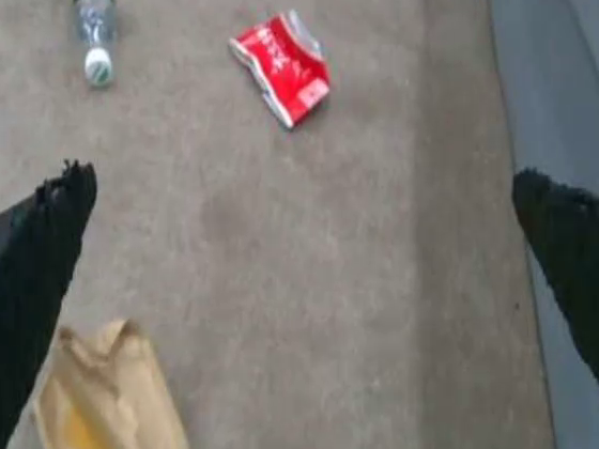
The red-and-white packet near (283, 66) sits 683 mm from the camera.
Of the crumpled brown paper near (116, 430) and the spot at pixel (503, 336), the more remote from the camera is the spot at pixel (503, 336).
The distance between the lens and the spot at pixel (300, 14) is 823 mm.
